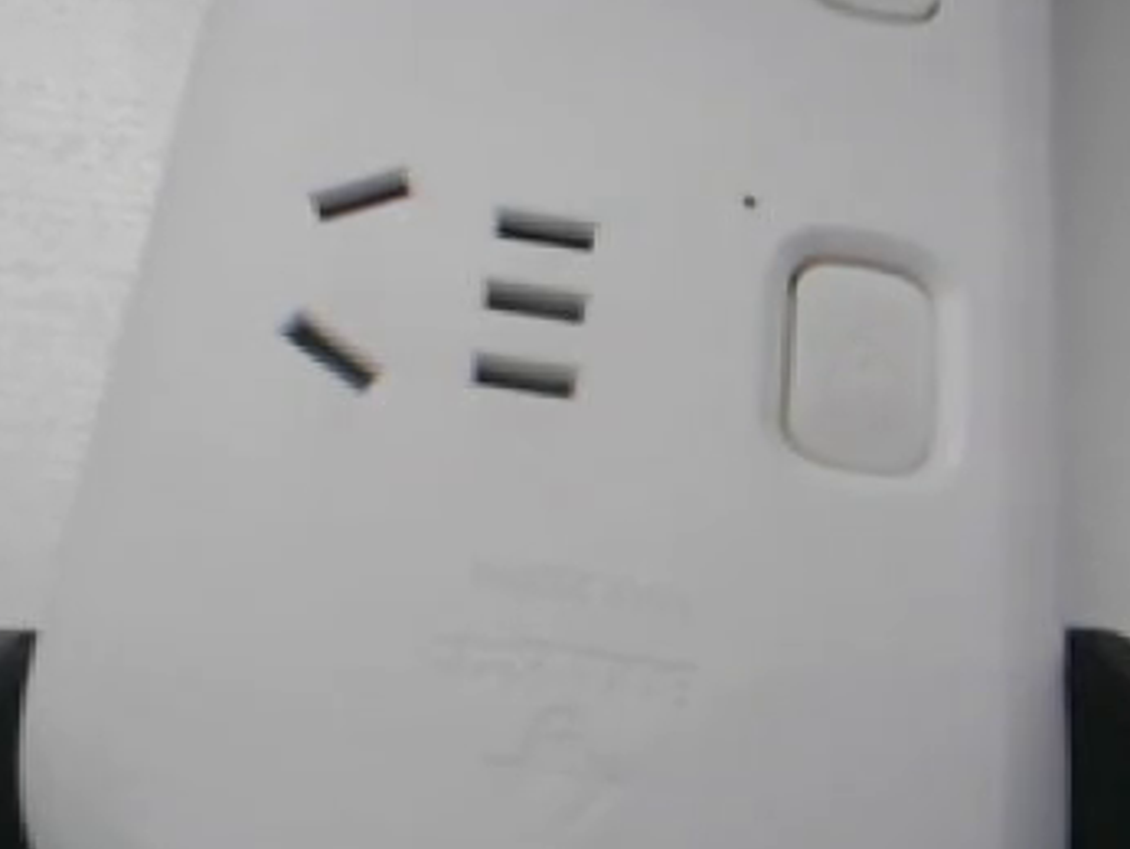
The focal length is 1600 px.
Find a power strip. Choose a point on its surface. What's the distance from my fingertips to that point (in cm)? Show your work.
Where the fingertips would meet: at (558, 813), depth ≈ 12.0 cm
Power strip: at (547, 661), depth ≈ 10.9 cm
Forward = object depth − fingertip depth = 10.9 − 12.0 = -1.1 cm
Right of the fingertips ≈ -0.1 cm
Down from the fingertips ≈ -1.3 cm
Total distance = √(forward² + right² + down²) = √((-1.1)² + (-0.1)² + (-1.3)²) = 1.7 cm
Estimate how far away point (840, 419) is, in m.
0.120
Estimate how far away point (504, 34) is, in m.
0.131
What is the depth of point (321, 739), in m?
0.105
